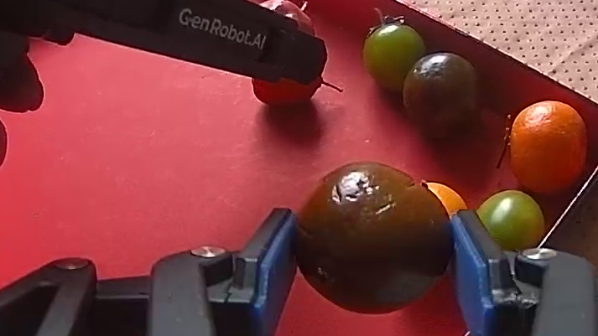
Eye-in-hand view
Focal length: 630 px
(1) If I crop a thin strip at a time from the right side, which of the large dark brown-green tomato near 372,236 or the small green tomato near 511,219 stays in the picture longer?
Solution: the large dark brown-green tomato
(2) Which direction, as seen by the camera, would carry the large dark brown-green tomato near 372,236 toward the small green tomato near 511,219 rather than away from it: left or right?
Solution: right
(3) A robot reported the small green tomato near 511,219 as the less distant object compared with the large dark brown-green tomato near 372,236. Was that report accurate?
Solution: no
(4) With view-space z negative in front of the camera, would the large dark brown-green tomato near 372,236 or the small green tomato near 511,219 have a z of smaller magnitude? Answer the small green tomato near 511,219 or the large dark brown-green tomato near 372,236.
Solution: the large dark brown-green tomato
